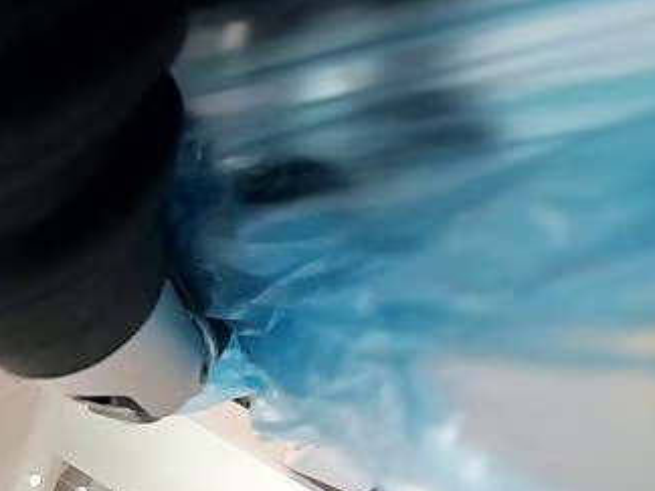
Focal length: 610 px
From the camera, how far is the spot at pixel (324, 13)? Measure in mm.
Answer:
109 mm.
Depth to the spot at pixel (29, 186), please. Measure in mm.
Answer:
Maybe 57 mm.
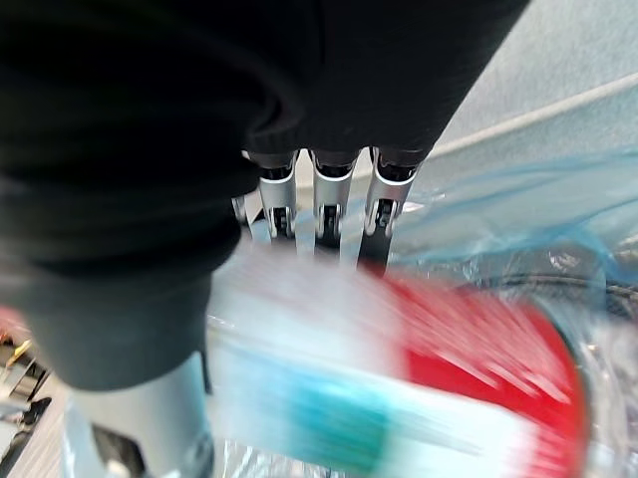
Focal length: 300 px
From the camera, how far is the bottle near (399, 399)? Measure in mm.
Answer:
138 mm.
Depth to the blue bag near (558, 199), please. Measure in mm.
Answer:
Maybe 172 mm.
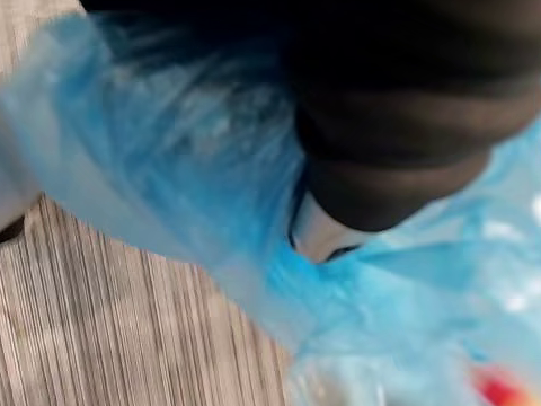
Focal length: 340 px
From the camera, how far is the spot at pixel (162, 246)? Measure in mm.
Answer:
119 mm.
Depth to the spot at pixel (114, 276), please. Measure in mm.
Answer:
Maybe 533 mm.
